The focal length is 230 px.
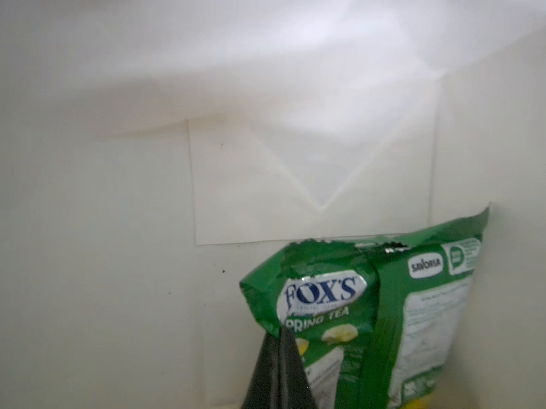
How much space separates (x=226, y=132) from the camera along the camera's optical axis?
121 mm

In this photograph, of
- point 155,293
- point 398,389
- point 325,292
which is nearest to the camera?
point 325,292

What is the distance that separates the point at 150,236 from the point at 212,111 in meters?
0.070

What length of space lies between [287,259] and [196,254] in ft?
0.195

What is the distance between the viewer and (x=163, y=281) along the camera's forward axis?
0.128m

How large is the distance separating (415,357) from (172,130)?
0.159 meters

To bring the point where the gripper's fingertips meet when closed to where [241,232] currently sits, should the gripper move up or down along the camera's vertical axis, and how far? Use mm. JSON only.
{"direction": "up", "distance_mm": 37}

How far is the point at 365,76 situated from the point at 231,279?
0.130 meters

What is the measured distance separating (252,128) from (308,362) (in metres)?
0.105

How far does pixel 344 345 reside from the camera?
0.095m

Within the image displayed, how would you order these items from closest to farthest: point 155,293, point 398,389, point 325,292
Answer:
point 325,292
point 398,389
point 155,293

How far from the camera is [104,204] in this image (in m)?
0.120

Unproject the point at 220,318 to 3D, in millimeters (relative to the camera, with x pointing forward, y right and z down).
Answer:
(134, -30, 62)

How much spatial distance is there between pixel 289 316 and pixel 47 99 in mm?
142

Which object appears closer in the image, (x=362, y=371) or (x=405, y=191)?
(x=362, y=371)

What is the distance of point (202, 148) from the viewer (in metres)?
0.121

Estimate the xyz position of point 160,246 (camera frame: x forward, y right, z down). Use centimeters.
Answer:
(12.5, -6.1, 2.1)

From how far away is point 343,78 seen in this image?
0.404 feet

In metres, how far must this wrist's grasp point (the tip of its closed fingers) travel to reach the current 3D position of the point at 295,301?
0.021

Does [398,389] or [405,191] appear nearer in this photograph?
[398,389]

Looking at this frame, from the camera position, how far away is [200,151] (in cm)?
12.1

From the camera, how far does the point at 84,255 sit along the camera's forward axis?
12.2 cm

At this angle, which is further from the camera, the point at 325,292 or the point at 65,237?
the point at 65,237

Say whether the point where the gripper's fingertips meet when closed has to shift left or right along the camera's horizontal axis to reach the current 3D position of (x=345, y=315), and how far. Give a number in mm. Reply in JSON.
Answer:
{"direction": "right", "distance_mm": 27}

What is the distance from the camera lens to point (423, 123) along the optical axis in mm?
137

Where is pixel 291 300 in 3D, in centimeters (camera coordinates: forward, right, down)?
(8.5, 0.7, 3.4)

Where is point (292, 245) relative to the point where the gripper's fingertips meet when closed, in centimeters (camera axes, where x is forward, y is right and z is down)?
(0.8, 0.7, -3.5)
